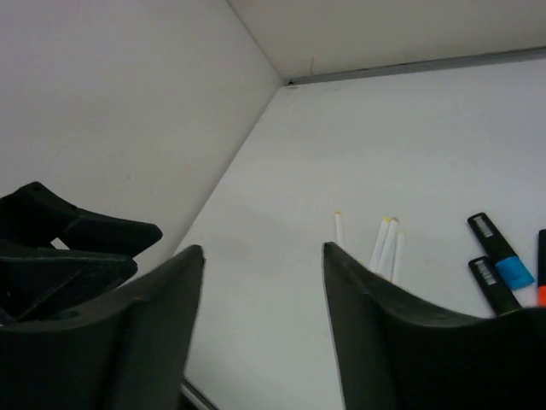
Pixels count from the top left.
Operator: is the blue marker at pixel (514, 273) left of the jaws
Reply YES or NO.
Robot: NO
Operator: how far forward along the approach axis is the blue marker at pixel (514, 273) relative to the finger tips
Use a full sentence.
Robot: The remaining forward travel before the fingers are even with the blue marker at pixel (514, 273) is 0.102 m.
